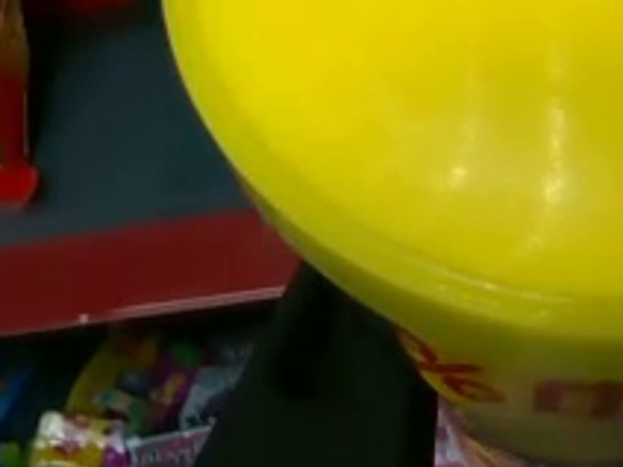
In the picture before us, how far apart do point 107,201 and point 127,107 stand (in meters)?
0.063

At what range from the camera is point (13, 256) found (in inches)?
17.45

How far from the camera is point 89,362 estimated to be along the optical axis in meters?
0.931

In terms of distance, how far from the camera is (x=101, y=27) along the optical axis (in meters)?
0.543

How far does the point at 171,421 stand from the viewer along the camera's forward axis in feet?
2.803

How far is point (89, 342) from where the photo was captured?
95.0 centimetres

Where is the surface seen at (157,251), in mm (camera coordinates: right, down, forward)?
(-60, 7, 420)

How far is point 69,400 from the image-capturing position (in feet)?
2.958

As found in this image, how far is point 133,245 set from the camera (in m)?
0.422

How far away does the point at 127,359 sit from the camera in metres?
0.922

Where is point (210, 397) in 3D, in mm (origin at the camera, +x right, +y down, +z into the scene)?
(-78, 139, 860)

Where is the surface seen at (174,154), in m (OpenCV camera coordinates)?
(-0.057, -0.035, 0.443)

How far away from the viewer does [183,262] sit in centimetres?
41.7
